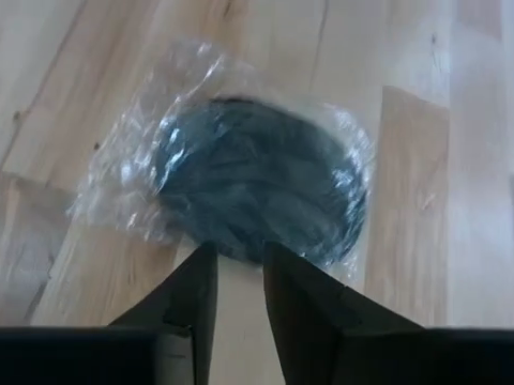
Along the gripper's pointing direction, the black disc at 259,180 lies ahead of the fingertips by 4.9 cm.
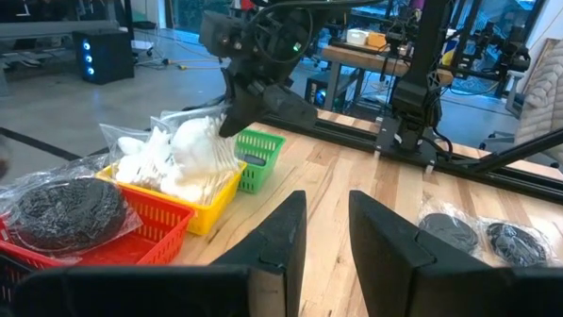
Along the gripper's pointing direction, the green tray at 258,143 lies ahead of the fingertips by 40.8 cm.
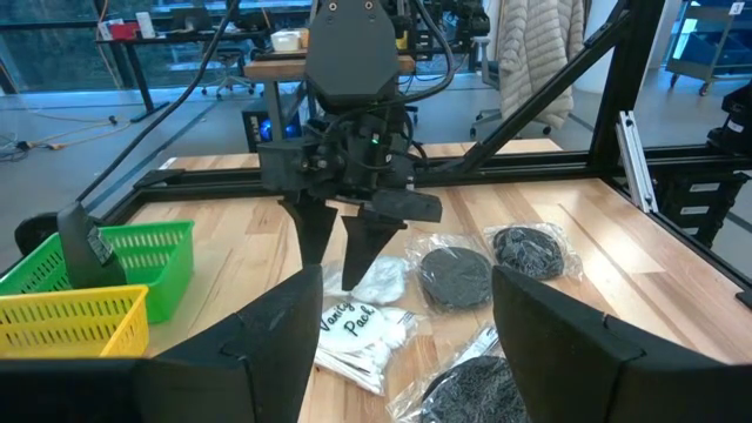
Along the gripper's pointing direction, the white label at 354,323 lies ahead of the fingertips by 18.0 cm.
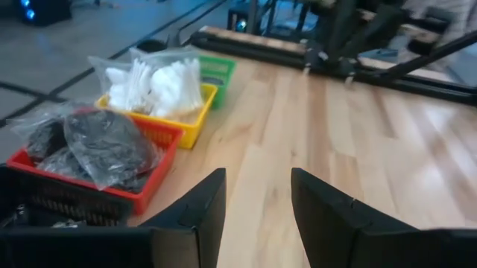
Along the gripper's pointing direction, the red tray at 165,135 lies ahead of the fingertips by 20.8 cm.
